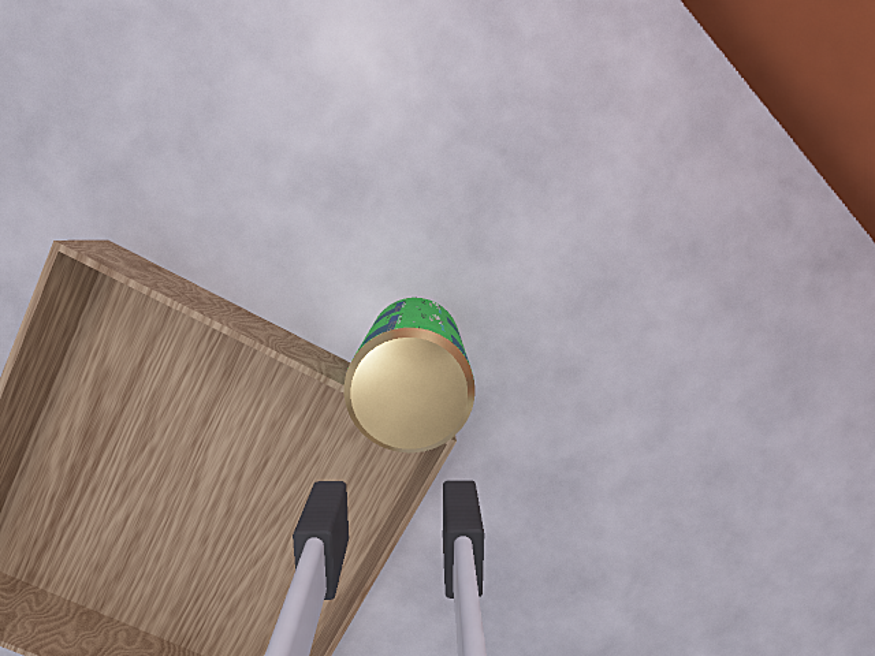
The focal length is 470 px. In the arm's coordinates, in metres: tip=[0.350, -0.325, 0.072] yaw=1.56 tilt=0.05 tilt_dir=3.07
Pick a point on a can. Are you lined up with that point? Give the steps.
Can: at (410, 379)
Where the gripper would land: (408, 390)
Offset right in the image: about 0.001 m
Offset up in the image: about 0.006 m
Image right, in the arm's axes = (cos(yaw), sin(yaw)) = (cos(1.56), sin(1.56)) = (0.011, 1.000)
Image up, in the arm's axes = (-sin(yaw), cos(yaw)) = (-1.000, 0.011)
Move = offset right * image right + offset up * image up = 0.001 * (0.011, 1.000) + 0.006 * (-1.000, 0.011) = (-0.006, 0.001) m
Target = tip + move = (0.350, -0.325) + (-0.006, 0.001) = (0.344, -0.324) m
Distance to move = sqrt((-0.006)^2 + 0.001^2) = 0.006 m
Lined up (within 0.02 m)? 0.006 < 0.02, so yes
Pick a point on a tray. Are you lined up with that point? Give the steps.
Tray: at (174, 468)
Where the gripper would land: (408, 390)
Offset right in the image: about -0.186 m
Offset up in the image: about -0.103 m
Image right, in the arm's axes = (cos(yaw), sin(yaw)) = (cos(1.56), sin(1.56)) = (0.011, 1.000)
Image up, in the arm's axes = (-sin(yaw), cos(yaw)) = (-1.000, 0.011)
Move = offset right * image right + offset up * image up = -0.186 * (0.011, 1.000) + (-0.103) * (-1.000, 0.011) = (0.101, -0.187) m
Target = tip + move = (0.350, -0.325) + (0.101, -0.187) = (0.451, -0.512) m
Distance to move = sqrt(0.101^2 + (-0.187)^2) = 0.213 m
Lined up (within 0.02 m)? 0.213 >= 0.02, so no
